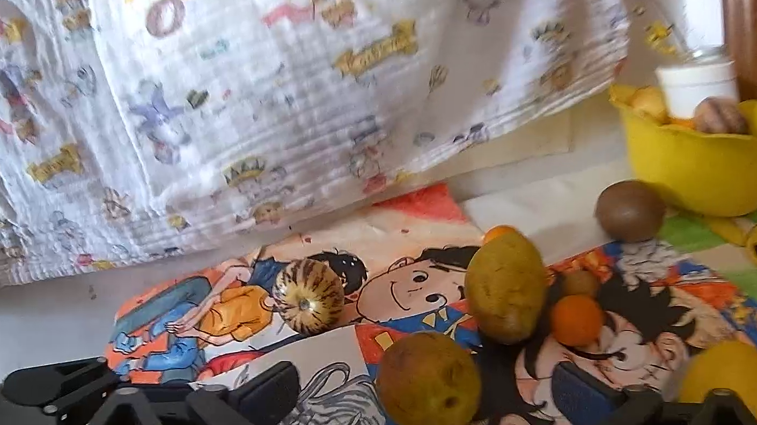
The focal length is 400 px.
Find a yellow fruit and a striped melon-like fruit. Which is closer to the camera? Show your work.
Yellow fruit: at (427, 379), depth: about 17.5 cm
Striped melon-like fruit: at (308, 289), depth: about 25.6 cm
Comparison: 17.5 < 25.6
Closer to the camera: yellow fruit
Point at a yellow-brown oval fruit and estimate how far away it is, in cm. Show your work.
Pixel: (505, 277)
Opposite edges: (489, 242), (526, 338)
Size in the image = sqrt((526 - 489)^2 + (338 - 242)^2) = 103 px
Real size: about 6.3 cm
Depth = focal length * real size / size in the image = 400 * 6.3 / 103 = 24.5 cm
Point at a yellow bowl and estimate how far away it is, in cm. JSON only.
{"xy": [702, 173], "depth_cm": 27.8}
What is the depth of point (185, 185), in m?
0.278
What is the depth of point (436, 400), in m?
0.173
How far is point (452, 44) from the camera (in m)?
0.311
